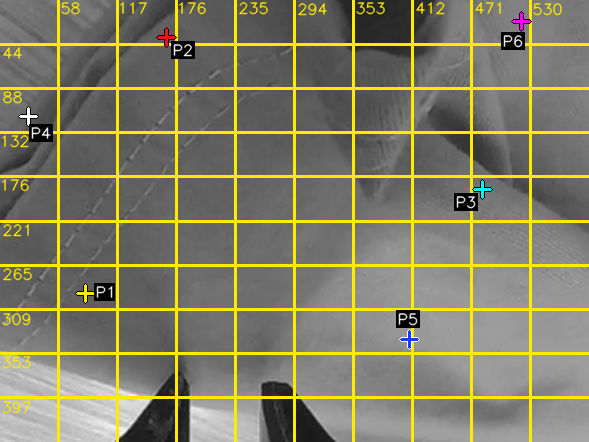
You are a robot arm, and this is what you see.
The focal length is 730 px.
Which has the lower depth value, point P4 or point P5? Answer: Point P4.
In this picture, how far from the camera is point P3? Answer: 123 mm.
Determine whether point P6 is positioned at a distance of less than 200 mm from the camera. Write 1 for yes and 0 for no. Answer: 1
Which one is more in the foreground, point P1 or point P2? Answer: Point P2.
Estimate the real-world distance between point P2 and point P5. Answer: 100 mm.
